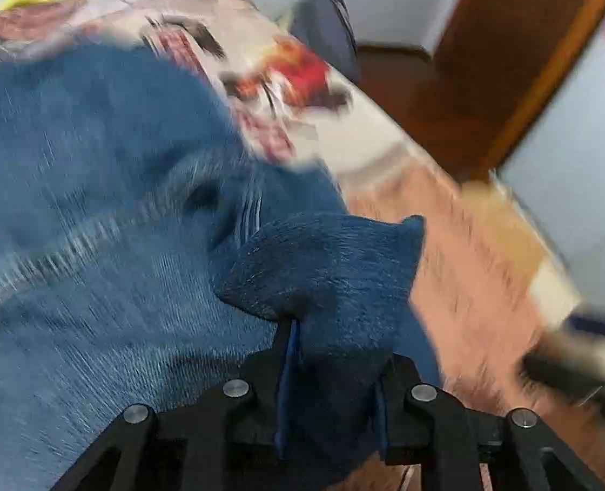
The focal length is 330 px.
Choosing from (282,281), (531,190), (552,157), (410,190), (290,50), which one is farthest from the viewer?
(531,190)

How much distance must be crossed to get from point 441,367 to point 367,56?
70.79 inches

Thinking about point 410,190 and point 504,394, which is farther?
point 410,190

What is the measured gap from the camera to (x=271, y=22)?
0.432m

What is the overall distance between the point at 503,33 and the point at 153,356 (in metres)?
1.934

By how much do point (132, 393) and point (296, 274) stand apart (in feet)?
0.230

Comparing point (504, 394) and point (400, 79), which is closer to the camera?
point (504, 394)

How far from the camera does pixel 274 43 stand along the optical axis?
39.6 cm

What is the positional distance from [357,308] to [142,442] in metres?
0.070

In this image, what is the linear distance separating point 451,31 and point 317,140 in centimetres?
186.4

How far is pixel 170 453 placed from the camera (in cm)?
6.3

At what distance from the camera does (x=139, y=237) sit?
0.122 meters

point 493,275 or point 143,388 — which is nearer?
point 143,388

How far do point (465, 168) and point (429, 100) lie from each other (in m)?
0.515

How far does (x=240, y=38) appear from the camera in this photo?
1.235 feet

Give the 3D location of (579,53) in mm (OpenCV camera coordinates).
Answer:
(783, -569, 580)

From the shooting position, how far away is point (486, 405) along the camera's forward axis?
7.03 inches

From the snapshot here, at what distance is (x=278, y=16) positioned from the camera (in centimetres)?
121.3

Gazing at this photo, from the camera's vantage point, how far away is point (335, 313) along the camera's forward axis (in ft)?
0.322

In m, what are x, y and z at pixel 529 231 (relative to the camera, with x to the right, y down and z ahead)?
(0.221, -0.014, 0.270)

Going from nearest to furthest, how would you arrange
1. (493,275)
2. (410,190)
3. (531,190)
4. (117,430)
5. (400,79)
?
(117,430) < (493,275) < (410,190) < (531,190) < (400,79)

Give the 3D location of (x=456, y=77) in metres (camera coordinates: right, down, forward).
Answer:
(0.880, -0.996, 1.613)

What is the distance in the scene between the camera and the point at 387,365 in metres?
0.088
